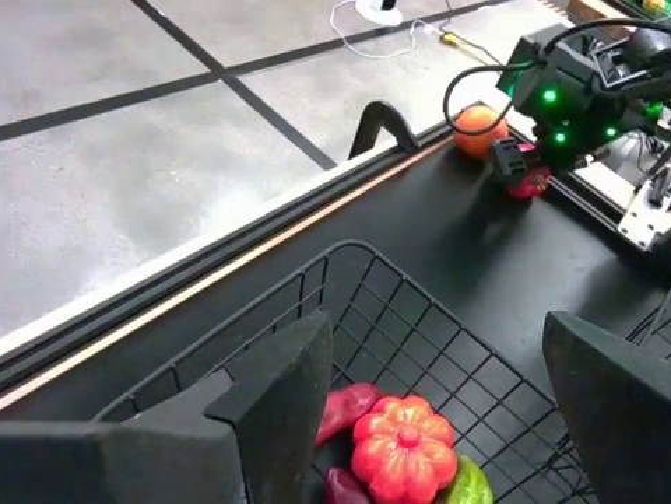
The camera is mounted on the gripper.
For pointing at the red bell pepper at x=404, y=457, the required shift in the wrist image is down.
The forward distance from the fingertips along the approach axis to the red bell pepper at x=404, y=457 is 157 millimeters.
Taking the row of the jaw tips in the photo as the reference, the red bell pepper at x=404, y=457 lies below it.
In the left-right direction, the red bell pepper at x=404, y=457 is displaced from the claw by 10 millimeters left.
